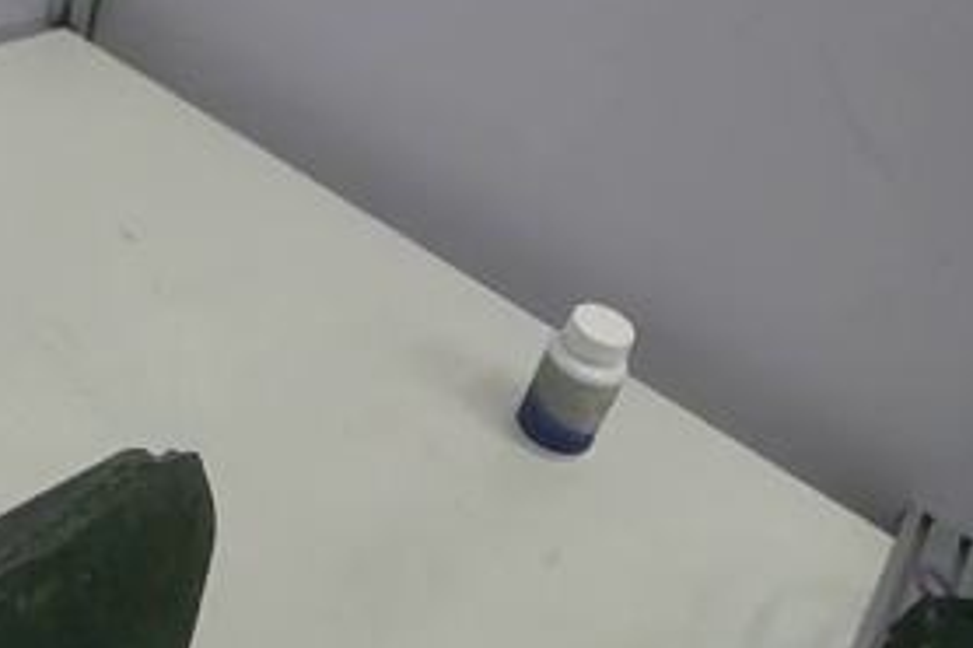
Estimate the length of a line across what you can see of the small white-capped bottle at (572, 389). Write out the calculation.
Actual size ≈ 9.2 cm
Endpoints: (542, 445), (614, 313)
Apparent size = √((614 - 542)² + (445 - 313)²) = 150 px
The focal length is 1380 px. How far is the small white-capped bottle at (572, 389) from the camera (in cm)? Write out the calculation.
Distance from the camera = focal length · actual size / apparent size = 1380 · 9.2 / 150 = 84.6 cm
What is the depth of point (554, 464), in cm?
82.0
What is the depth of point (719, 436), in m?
0.912
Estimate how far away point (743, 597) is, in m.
0.789
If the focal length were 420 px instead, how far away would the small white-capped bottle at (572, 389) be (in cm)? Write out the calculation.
Distance from the camera = focal length · actual size / apparent size = 420 · 9.2 / 150 = 25.8 cm
